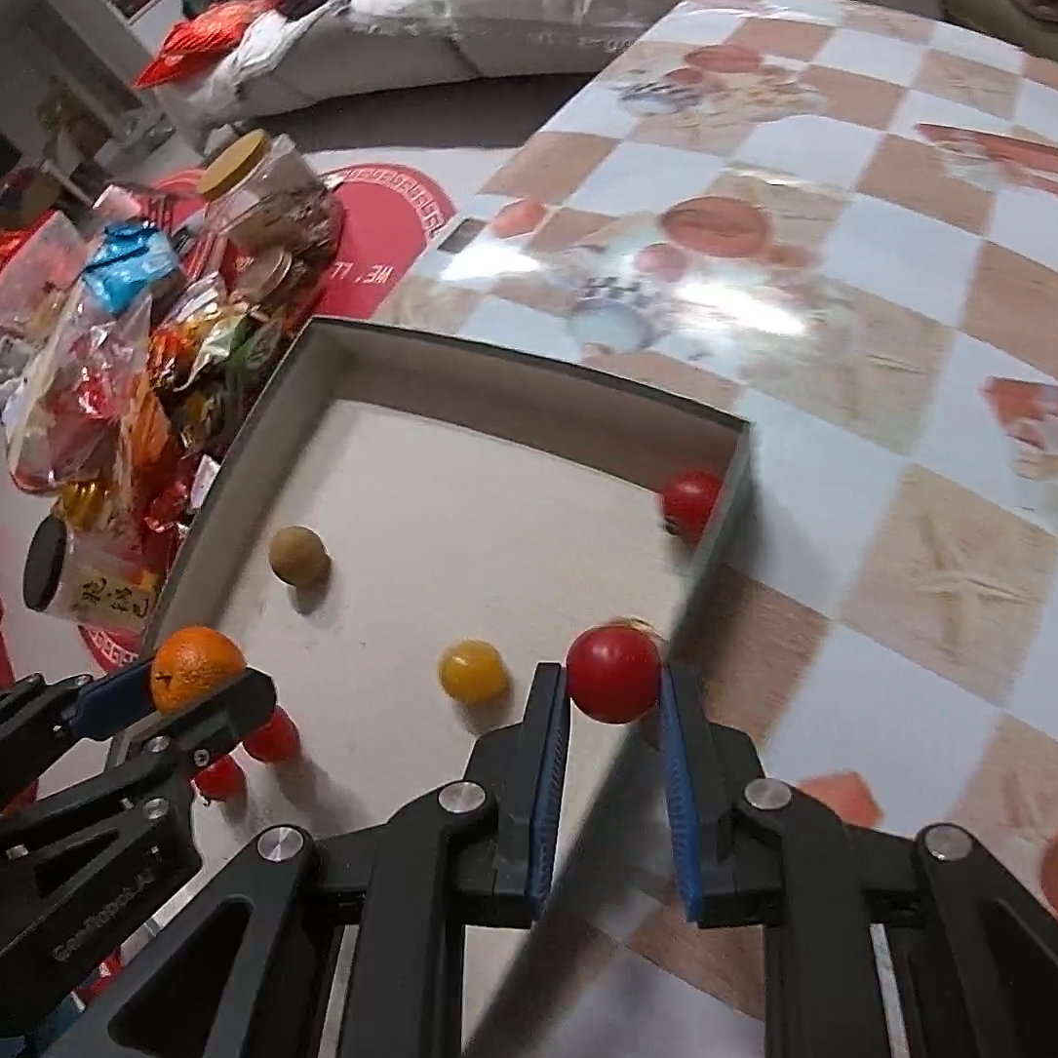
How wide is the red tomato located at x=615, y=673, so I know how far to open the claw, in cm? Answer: 1.9 cm
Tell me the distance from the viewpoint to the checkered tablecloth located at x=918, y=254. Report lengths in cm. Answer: 21.5 cm
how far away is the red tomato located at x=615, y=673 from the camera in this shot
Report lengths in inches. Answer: 4.5 in
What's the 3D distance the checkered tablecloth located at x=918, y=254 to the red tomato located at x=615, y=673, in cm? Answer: 22.2 cm
